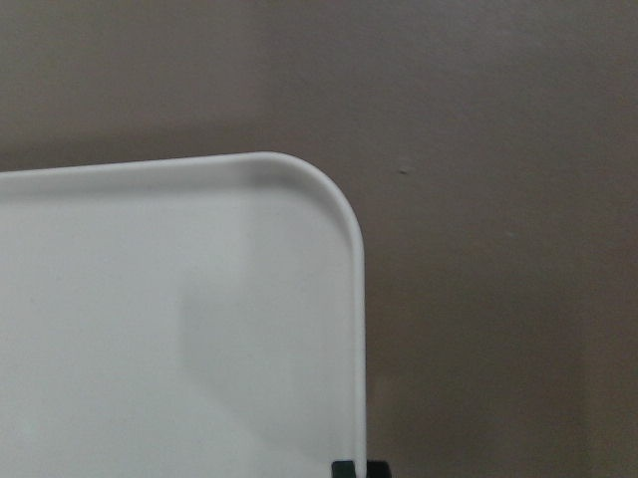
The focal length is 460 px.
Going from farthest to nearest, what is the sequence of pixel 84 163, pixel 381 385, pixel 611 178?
pixel 84 163 → pixel 381 385 → pixel 611 178

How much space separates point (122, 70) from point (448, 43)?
154 millimetres

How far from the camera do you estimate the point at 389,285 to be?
20.0cm

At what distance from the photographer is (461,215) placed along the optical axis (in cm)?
19.1

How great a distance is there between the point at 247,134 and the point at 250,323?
8.5cm

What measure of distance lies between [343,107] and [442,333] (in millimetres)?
106

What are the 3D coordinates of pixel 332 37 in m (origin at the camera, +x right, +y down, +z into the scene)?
(0.005, -0.087, 0.200)

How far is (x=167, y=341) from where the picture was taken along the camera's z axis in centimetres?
19.8

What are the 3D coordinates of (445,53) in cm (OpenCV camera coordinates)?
(5.1, -7.6, 18.9)

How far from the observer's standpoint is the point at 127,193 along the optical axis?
20.6 cm

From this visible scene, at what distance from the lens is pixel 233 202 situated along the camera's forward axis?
0.653 feet

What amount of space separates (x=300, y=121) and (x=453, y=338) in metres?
0.115

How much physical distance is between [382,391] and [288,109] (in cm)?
13.2

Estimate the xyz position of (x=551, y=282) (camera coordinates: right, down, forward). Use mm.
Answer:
(93, 18, 184)

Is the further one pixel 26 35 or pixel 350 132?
pixel 26 35

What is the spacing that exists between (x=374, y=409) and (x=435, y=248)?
0.077m

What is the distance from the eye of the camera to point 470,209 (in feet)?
0.625

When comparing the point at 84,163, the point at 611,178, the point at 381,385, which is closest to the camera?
the point at 611,178

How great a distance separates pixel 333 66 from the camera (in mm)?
200

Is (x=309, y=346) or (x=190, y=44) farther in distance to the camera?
(x=190, y=44)

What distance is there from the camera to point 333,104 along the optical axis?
0.660ft

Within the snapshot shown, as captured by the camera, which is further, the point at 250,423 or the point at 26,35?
the point at 26,35

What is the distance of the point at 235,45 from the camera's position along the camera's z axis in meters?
0.210
